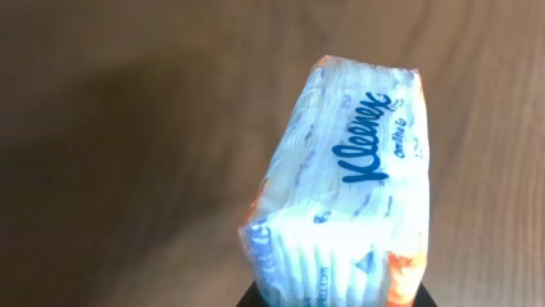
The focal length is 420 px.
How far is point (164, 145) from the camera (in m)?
0.21
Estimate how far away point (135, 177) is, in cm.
20.3
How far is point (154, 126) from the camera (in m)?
0.21
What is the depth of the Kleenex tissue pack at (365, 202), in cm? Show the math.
Real size ≈ 2.7 cm
Edge pixels: (254, 202), (428, 202)
Size in the image = 428 - 254 = 174 px
Distance = focal length · real size / size in the image = 420 · 2.7 / 174 = 6.5 cm
